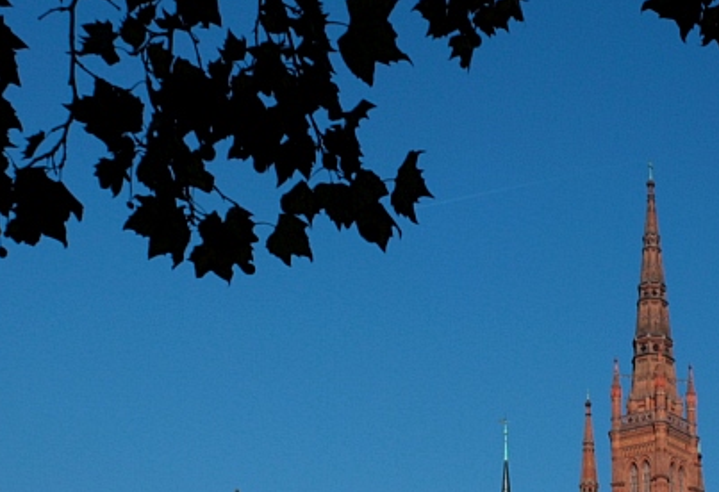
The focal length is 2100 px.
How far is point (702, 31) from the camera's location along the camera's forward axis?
427 inches

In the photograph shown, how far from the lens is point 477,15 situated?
37.1 feet

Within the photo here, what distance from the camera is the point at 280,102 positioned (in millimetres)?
10230

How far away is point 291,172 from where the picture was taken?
1030cm

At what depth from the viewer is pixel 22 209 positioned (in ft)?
32.5

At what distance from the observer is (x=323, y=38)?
1028 cm

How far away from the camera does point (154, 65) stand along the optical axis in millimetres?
10253

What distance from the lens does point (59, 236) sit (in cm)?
999

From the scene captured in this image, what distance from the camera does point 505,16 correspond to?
37.1 feet

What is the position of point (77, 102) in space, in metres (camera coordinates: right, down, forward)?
(-1.36, -0.69, 10.10)
